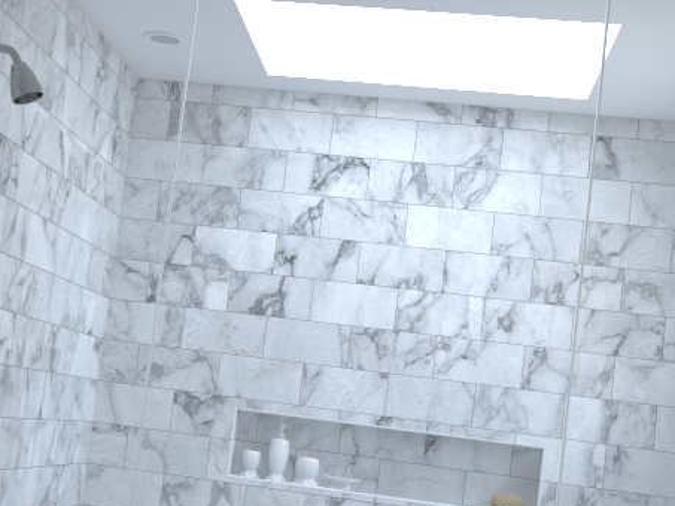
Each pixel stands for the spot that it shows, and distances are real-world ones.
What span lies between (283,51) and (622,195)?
6.93 ft

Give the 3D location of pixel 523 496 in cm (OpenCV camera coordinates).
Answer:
(93, 122, 674)

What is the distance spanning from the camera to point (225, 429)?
680 centimetres

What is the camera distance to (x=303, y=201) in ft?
24.7

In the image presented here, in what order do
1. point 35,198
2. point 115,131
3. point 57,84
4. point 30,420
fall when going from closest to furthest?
point 30,420 < point 35,198 < point 57,84 < point 115,131

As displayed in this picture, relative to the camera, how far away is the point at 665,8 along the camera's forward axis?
7.14 meters

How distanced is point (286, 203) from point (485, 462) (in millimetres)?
1841

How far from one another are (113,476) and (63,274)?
1.09m

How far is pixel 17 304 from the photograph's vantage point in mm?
6378

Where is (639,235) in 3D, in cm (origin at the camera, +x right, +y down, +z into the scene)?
(164, -9, 748)

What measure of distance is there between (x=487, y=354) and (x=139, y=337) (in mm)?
1865

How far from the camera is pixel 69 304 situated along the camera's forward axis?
6832 mm

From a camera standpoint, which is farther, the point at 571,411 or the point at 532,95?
the point at 532,95

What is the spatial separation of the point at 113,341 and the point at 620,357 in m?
2.69

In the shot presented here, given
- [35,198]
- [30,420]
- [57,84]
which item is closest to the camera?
[30,420]

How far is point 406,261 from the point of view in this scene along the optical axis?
730cm

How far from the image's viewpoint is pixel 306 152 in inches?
303

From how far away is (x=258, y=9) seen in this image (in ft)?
25.3

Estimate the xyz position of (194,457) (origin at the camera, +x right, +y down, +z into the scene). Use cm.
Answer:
(-73, 105, 674)

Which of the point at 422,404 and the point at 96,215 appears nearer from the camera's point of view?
the point at 422,404

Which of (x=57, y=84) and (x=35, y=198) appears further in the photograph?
(x=57, y=84)

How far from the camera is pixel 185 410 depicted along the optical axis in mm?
6885

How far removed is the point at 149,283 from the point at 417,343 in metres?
1.52
